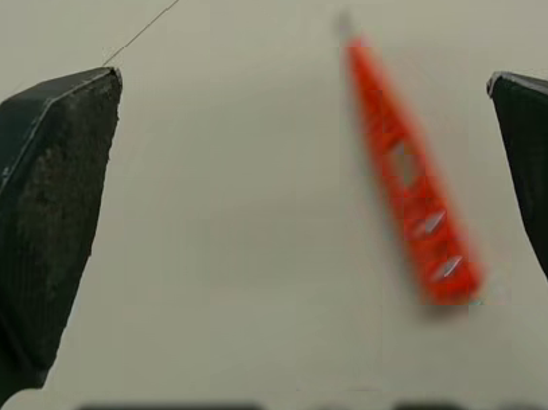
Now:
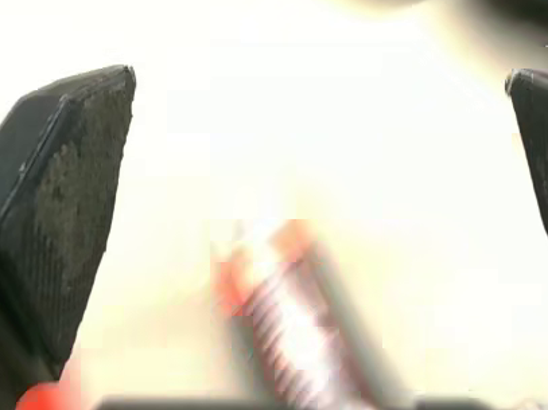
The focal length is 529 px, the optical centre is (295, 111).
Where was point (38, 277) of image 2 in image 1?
on the gripper
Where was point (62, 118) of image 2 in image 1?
on the gripper
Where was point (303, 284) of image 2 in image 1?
out of view
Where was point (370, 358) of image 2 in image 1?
out of view
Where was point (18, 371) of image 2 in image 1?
on the gripper
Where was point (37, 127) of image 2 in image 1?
on the gripper
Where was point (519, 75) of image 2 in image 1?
on the gripper
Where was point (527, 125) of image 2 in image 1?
on the gripper
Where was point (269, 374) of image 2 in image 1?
out of view
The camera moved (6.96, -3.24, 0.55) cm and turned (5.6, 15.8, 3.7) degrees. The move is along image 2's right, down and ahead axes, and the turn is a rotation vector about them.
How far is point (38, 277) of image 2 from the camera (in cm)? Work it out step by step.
In image 1: it moves with the camera, so can't triangulate
Depth ≈ 6.2 cm
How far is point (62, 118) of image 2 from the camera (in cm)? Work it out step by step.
In image 1: it moves with the camera, so can't triangulate
Depth ≈ 6.7 cm
